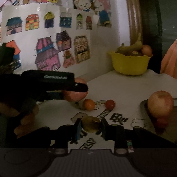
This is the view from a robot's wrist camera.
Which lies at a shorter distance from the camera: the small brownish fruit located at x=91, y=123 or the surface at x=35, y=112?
The small brownish fruit located at x=91, y=123 is in front.
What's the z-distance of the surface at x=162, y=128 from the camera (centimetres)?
Roughly 16.0 centimetres.
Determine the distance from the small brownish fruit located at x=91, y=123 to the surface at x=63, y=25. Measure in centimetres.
Roughly 30.4 centimetres in a straight line.
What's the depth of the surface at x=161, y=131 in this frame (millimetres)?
That's 152 millimetres.
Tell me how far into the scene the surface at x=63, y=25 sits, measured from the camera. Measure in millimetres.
Estimated at 284 millimetres.
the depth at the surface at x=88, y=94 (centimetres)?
It's about 31.9 centimetres away.
